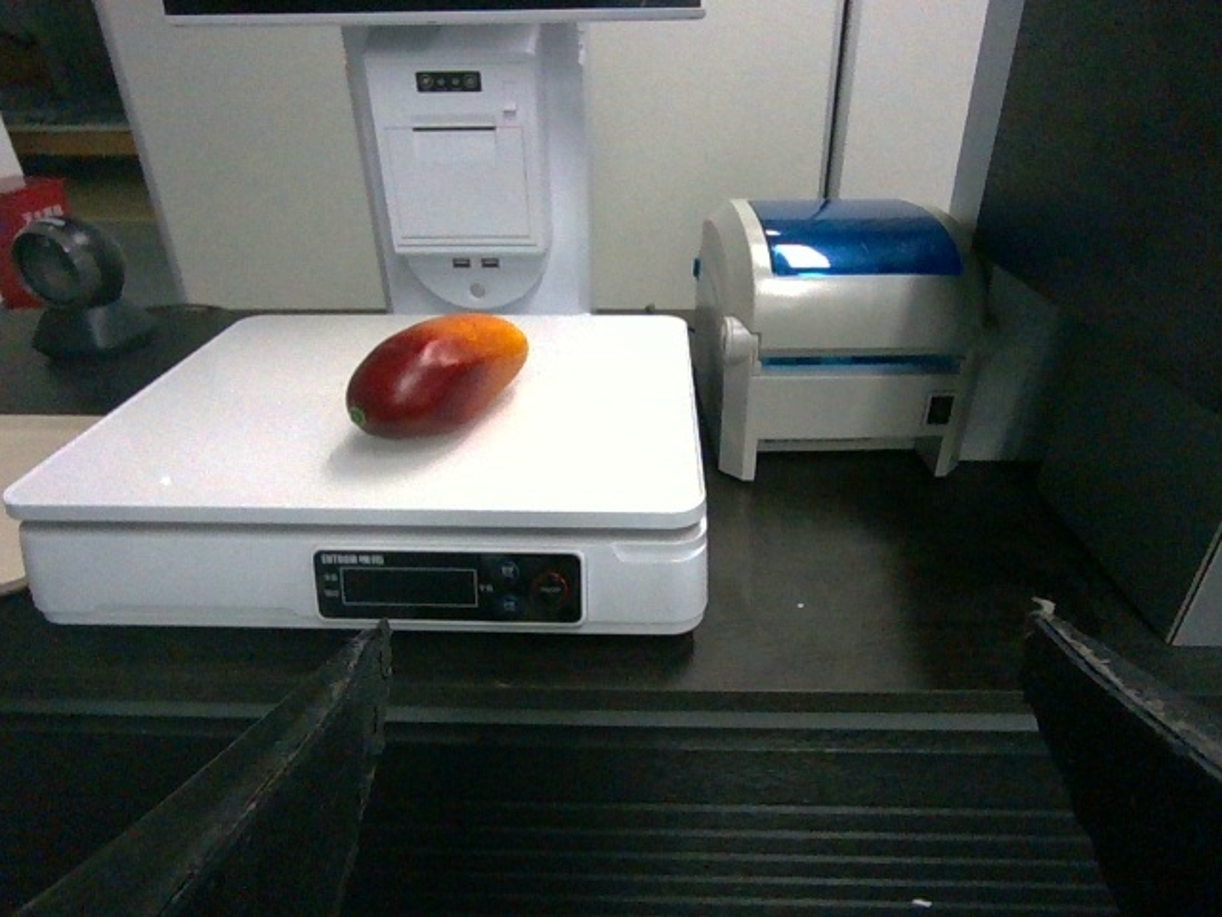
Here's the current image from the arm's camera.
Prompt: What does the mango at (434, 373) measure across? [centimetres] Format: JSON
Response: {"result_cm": 6.1}

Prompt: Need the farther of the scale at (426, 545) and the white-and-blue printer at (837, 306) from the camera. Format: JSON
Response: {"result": "white-and-blue printer"}

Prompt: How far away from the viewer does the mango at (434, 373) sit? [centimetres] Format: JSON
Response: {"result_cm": 40.0}

